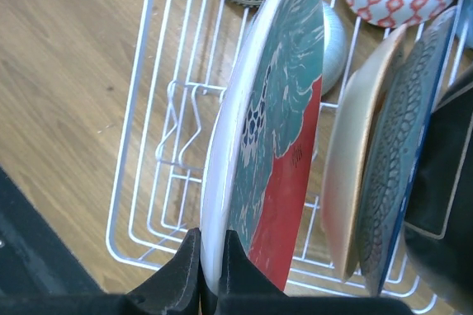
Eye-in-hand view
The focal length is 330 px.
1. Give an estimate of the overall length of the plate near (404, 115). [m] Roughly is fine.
0.15
